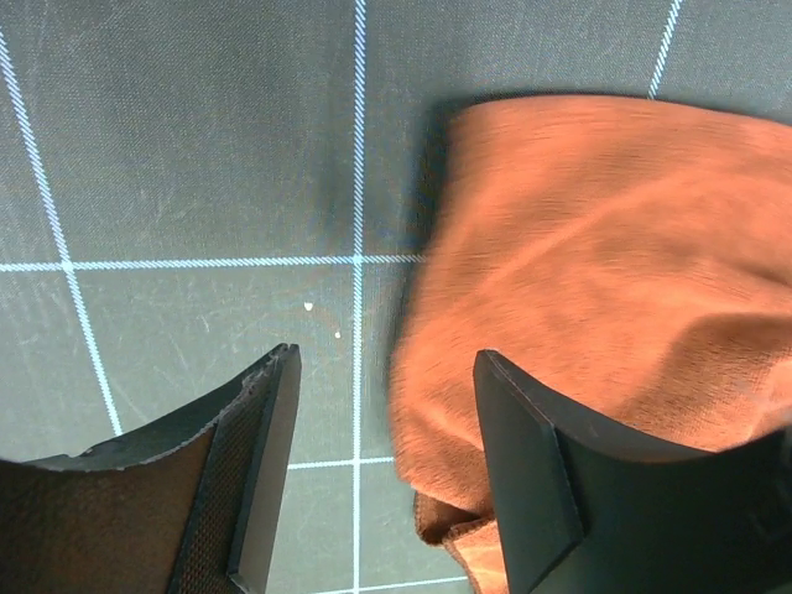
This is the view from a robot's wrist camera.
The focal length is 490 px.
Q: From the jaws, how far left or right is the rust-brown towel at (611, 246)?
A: 0.088 meters right.
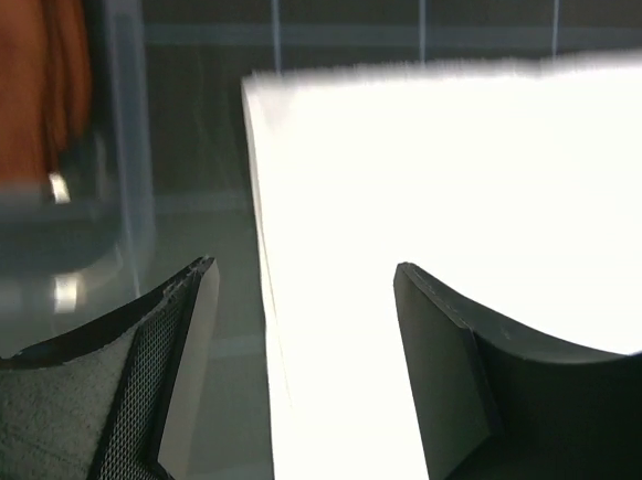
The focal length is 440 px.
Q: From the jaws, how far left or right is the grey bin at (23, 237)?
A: 0.185 meters left.
